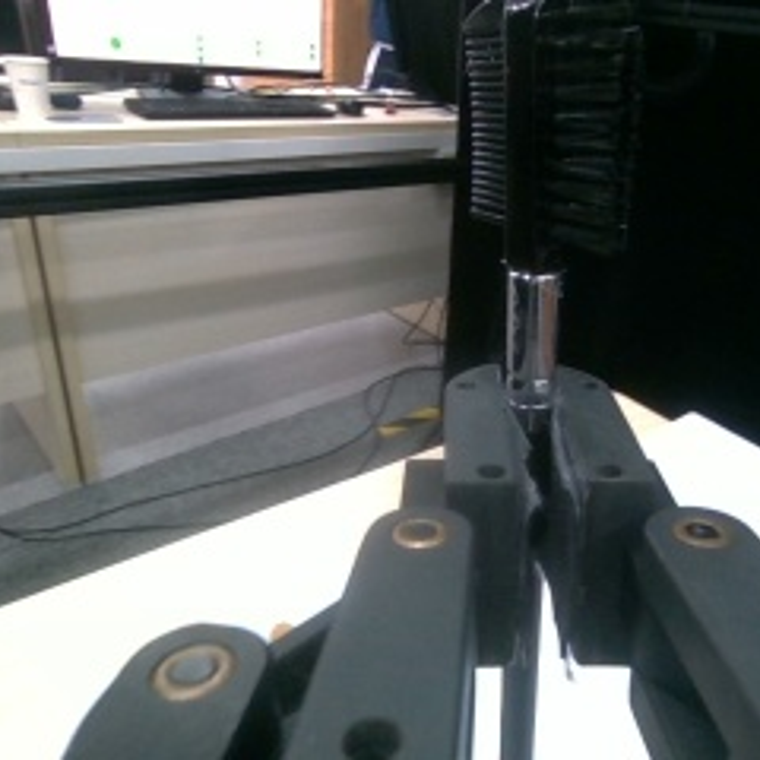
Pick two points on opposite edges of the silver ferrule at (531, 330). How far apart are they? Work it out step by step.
True size ≈ 1.9 cm
Edge pixels: (529, 410), (533, 274)
Size in the image = √((533 − 529)² + (410 − 274)²) = 136 px
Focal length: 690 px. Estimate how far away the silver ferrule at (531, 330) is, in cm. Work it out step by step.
Distance = focal length × true size ÷ size in the image = 690 × 1.9 ÷ 136 = 9.6 cm
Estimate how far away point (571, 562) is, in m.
0.081
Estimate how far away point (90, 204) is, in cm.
87.1
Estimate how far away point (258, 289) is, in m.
1.543
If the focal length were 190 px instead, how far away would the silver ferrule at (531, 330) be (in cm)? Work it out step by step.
Distance = focal length × true size ÷ size in the image = 190 × 1.9 ÷ 136 = 2.7 cm
